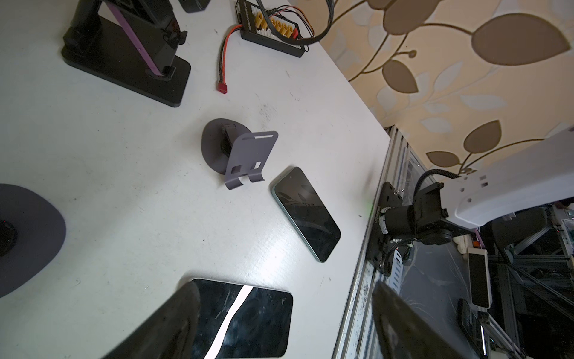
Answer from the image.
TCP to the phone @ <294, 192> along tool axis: 22.3 centimetres
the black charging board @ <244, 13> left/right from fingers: Left 7.1 centimetres
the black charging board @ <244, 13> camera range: 35.6 centimetres
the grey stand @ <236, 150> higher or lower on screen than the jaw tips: Higher
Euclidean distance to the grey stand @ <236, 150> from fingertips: 16.5 centimetres
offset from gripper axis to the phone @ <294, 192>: Right 1.6 centimetres and down 7.8 centimetres
